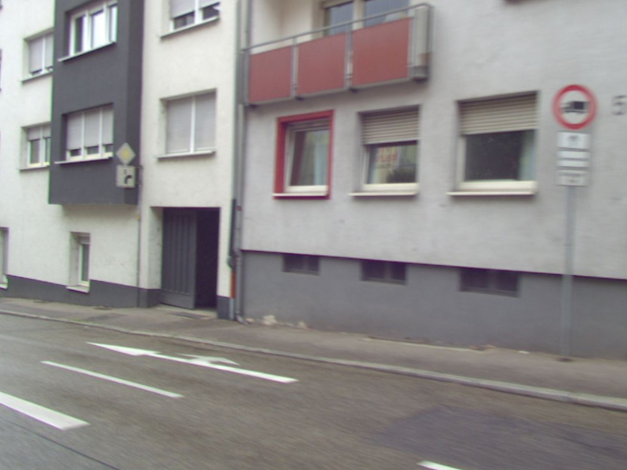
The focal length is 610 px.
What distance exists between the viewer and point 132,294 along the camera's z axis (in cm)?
1531

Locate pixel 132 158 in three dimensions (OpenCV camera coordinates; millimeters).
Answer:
(-4426, -1823, 15100)

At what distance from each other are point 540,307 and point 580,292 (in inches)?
23.2

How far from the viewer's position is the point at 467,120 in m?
9.22

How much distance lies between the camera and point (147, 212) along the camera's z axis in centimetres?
1491

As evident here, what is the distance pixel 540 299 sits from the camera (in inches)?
325

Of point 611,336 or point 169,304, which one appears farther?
point 169,304

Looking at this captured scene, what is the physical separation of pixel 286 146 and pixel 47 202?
9.29 m

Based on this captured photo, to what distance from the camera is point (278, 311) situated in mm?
11791

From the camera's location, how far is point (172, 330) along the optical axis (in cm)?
1277

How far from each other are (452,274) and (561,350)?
190cm

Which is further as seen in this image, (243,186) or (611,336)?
(243,186)

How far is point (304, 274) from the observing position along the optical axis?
1158 cm

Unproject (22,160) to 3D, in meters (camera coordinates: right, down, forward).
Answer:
(-9.56, -2.38, 20.41)

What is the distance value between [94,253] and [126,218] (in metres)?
1.81

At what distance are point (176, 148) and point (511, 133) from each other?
8452 mm

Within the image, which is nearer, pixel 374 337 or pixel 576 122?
pixel 576 122

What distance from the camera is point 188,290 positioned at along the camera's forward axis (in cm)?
1429

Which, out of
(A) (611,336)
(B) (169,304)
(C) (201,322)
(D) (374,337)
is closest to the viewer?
(A) (611,336)

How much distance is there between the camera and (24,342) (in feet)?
37.8

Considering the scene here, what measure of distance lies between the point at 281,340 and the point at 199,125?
5.49 m

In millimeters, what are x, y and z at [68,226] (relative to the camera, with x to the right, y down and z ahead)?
(-7046, -236, 17772)

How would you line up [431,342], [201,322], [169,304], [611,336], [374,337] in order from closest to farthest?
1. [611,336]
2. [431,342]
3. [374,337]
4. [201,322]
5. [169,304]
